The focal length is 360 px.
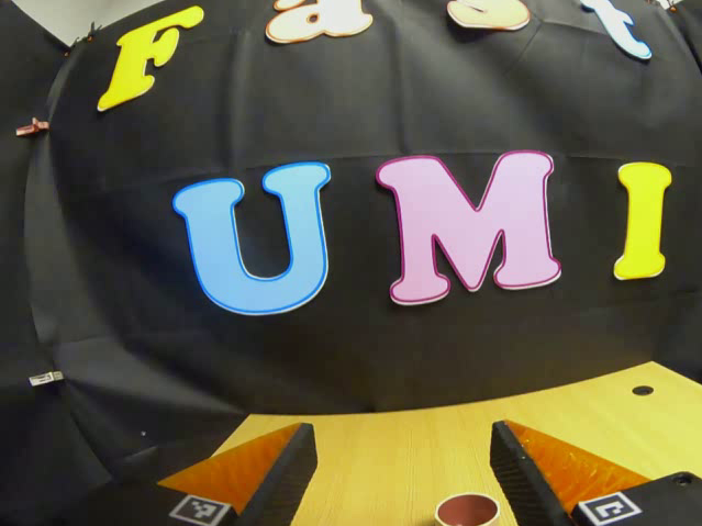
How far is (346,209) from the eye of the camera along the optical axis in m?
0.651

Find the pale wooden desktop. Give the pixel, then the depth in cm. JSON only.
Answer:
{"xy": [382, 483], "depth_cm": 48.4}

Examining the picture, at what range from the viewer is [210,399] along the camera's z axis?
74.4cm

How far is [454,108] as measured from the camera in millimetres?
596

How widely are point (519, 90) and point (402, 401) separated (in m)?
0.800

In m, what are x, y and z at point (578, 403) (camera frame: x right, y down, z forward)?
(0.484, 0.350, 0.593)

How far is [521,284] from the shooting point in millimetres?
632

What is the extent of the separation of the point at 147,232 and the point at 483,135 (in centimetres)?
71.7

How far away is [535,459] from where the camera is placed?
3.72 inches

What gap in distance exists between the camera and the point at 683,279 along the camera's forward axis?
0.580 meters

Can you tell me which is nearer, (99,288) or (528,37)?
(528,37)

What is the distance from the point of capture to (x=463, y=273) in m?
0.643

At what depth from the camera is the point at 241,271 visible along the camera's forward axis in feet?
2.205

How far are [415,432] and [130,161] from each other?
0.898 m

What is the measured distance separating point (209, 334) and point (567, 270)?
77.3 cm

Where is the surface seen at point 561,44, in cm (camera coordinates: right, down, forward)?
(44.0, -57.0, 53.7)
